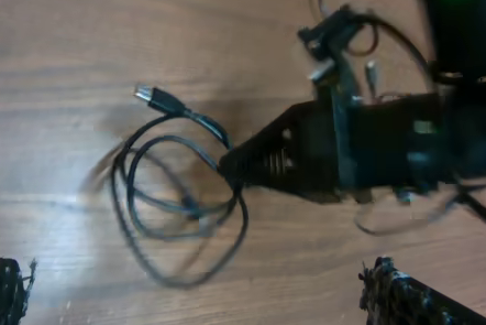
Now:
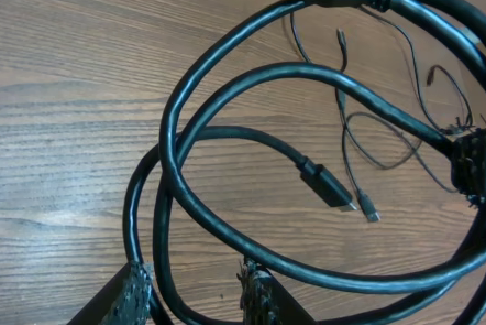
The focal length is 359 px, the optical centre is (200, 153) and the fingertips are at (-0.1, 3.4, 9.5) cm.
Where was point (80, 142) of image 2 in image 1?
[107, 126]
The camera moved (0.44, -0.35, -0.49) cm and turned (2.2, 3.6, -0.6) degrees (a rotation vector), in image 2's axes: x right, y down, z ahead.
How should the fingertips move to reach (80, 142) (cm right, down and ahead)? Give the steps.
Same point in image 1: (107, 126)
Lens distortion: small
Without the rotation = (107, 126) rotated by (-2.2, -3.6, 0.6) degrees = (83, 138)
Shift in y = 138 - 142 = -4 px, too small to triangulate
Depth ≈ 31.6 cm
Right of the camera = (x - centre x) · depth / focal length = (80 - 200) · 31.6 / 359 = -10.6 cm
Down from the camera = (y - centre y) · depth / focal length = (142 - 153) · 31.6 / 359 = -1.0 cm
From the fingertips = (right, down, depth) - fingertips = (-10.6, -1.0, 31.6) - (-0.1, 3.4, 9.5) = (-10.5, -4.4, 22.1) cm
Between the fingers? no
